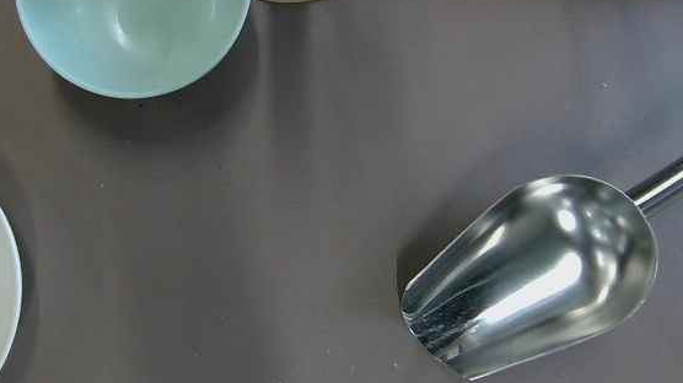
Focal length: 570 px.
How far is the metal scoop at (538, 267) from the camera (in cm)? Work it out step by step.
Physical span ≈ 14.9 cm
Opposite edges: (403, 315), (650, 228)
Span in pixels = √((650 − 403)² + (315 − 228)²) = 262 px
Distance from the camera = focal length × physical span ÷ span in pixels = 570 × 14.9 ÷ 262 = 32.4 cm
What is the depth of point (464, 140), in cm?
36.8
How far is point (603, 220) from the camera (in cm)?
33.1
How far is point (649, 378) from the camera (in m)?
0.361
